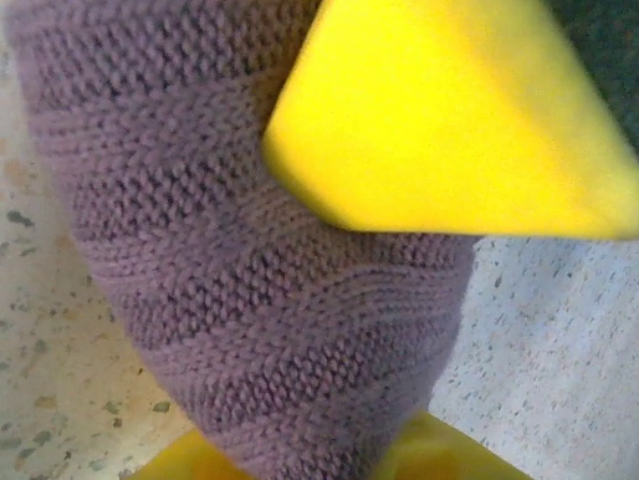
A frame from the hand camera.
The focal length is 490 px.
**Question:** Find the depth of pixel [468, 318]. Reply in plain English.
**Answer:** Pixel [468, 318] has a depth from the camera of 15.1 cm.

**Question:** What's the as-the-crow-flies distance from pixel [623, 336] to pixel [410, 110]? Reply in plain English.
**Answer:** A string stretched from pixel [623, 336] to pixel [410, 110] would measure 25.9 cm.

**Question:** Please tell me the depth of pixel [562, 158] as seen from the camera. Reply in plain English.
**Answer:** From where the picture was taken, pixel [562, 158] is about 3.8 cm away.

**Question:** What distance separates pixel [154, 474] from the camera? Reply in plain English.
**Answer:** From the lens, pixel [154, 474] is about 6.5 cm away.

**Question:** Which of pixel [410, 110] or pixel [623, 336] is the shorter distance from the camera? Reply in plain English.
**Answer:** In the comparison between pixel [410, 110] and pixel [623, 336], the closer to the camera is pixel [410, 110].

**Question:** the depth at pixel [14, 259]? Reply in plain English.
**Answer:** From the viewpoint of this photo, pixel [14, 259] is 7.0 cm away.

**Question:** What's the z-distance of pixel [77, 435] from the camera? Reply in plain English.
**Answer:** Measured from the camera, pixel [77, 435] is 8.5 cm away.

**Question:** How much distance lies between pixel [77, 435] and pixel [468, 318], point to point? Reply in plain English.
**Answer:** Measured in 3D, the distance from pixel [77, 435] to pixel [468, 318] is 11.1 cm.

